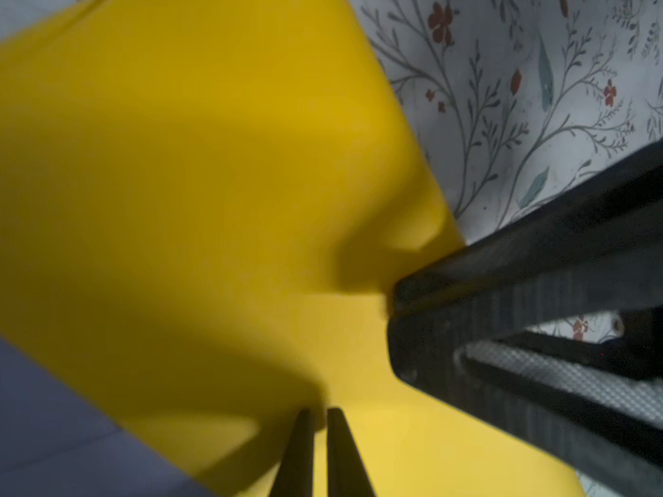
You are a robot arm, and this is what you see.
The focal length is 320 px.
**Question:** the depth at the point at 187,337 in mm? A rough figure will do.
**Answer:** about 76 millimeters

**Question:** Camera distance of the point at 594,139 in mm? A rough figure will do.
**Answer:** about 180 millimeters

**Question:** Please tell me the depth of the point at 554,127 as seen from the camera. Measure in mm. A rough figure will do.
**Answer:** about 157 millimeters

